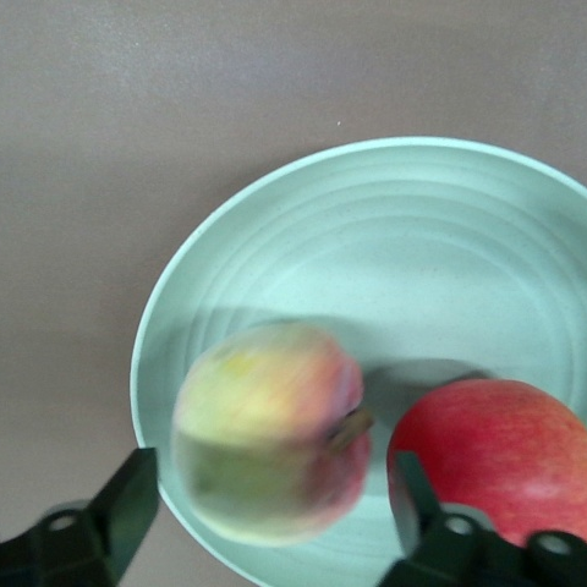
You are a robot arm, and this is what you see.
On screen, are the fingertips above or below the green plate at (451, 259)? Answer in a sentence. In the picture, the fingertips are below the green plate at (451, 259).
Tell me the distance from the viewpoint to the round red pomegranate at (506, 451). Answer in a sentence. The camera is 152 mm from the round red pomegranate at (506, 451).
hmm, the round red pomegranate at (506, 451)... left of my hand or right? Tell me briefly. Looks like right.
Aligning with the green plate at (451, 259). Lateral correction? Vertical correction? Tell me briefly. Roughly 71 mm right and 70 mm up.
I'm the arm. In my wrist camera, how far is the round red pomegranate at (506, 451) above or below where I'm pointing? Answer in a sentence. Offset is 10 mm up.
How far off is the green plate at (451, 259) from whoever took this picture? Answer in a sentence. I'd say 200 mm.
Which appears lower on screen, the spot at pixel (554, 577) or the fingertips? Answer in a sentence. In the 2D image, the spot at pixel (554, 577) appears lower than the fingertips.
